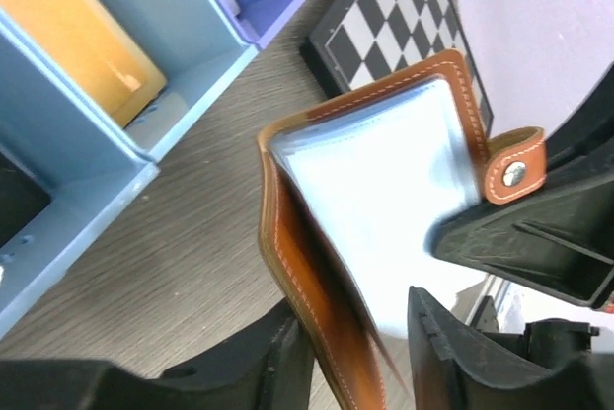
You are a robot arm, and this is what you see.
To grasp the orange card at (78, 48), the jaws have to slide left.
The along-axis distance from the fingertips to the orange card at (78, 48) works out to 8.7 cm.
